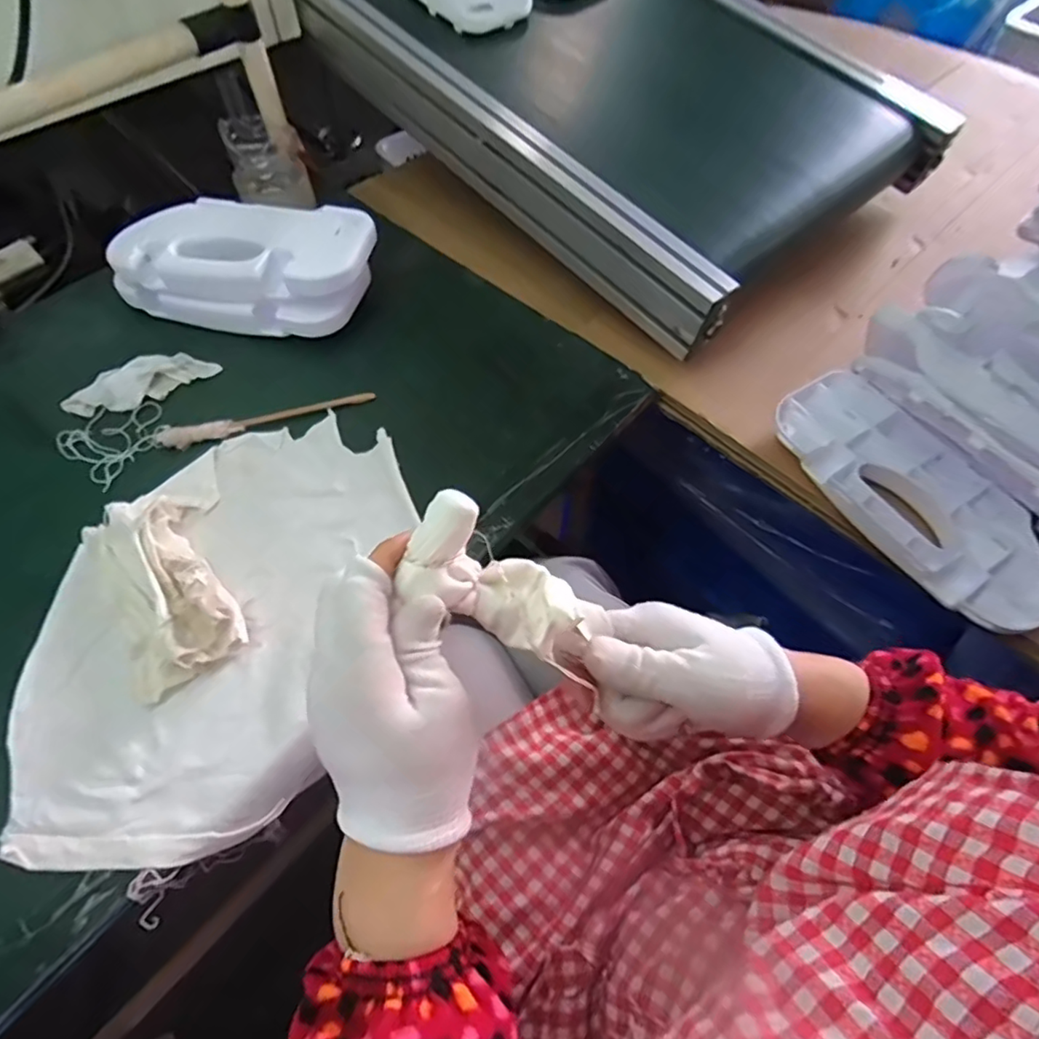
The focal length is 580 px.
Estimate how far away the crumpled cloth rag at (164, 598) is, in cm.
47.5
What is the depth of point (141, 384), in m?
0.595
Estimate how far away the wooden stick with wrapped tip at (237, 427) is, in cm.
57.8
